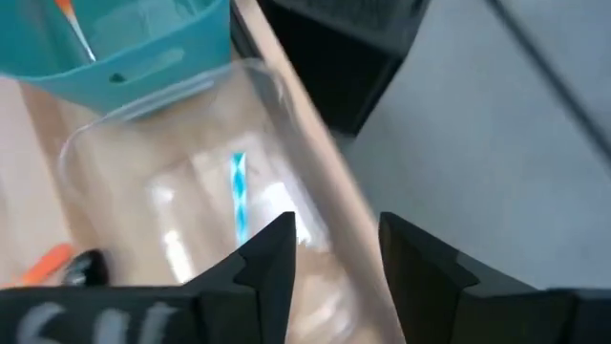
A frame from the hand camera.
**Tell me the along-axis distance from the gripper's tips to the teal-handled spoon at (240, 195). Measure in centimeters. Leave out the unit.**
18.0

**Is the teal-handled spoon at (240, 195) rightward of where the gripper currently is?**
nope

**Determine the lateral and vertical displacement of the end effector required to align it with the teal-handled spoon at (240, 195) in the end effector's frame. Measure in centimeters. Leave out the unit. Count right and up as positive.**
(-7.9, -7.1)

